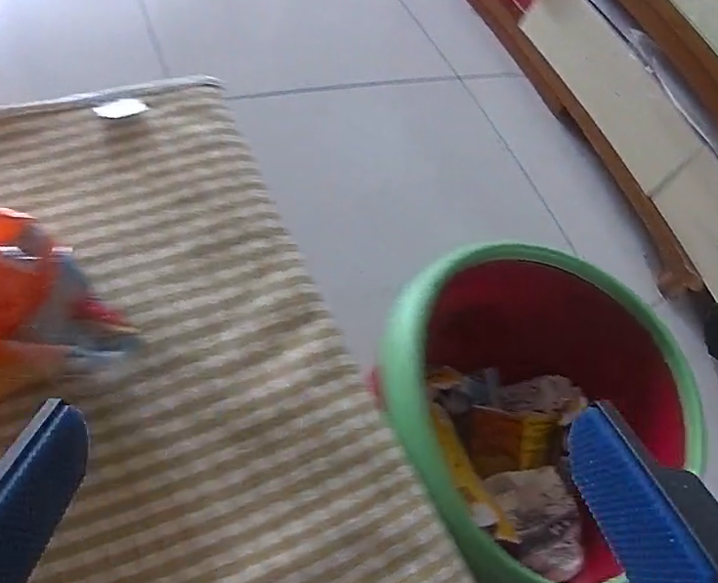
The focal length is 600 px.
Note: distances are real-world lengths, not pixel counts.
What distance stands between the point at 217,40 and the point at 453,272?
835mm

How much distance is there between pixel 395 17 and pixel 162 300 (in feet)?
3.736

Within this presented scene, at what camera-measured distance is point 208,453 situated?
0.799 ft

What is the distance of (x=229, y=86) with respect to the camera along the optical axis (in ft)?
3.137

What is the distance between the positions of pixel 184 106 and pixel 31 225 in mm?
151

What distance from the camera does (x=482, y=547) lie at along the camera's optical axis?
27.1 cm

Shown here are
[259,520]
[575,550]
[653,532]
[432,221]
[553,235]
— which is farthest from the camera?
[553,235]

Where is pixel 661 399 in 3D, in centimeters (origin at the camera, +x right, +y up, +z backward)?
(22.4, -8.3, -40.0)

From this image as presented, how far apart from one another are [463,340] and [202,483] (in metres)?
0.279

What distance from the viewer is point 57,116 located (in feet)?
0.958

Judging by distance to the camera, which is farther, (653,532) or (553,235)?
(553,235)

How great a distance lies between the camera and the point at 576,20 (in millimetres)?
1072

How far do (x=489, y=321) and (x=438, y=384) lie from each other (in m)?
0.062

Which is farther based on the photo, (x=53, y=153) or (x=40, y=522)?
(x=53, y=153)

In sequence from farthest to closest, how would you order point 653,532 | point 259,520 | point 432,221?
point 432,221, point 259,520, point 653,532

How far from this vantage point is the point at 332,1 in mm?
1173

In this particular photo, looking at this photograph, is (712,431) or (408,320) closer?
(408,320)

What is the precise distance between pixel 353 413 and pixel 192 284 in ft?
0.315

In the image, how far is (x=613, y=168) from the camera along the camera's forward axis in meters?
1.126

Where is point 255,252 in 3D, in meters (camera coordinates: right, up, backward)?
(-0.051, 0.019, -0.295)

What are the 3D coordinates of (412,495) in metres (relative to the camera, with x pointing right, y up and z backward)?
(0.025, -0.094, -0.265)

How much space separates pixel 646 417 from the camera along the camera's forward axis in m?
0.412

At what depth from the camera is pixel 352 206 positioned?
921mm
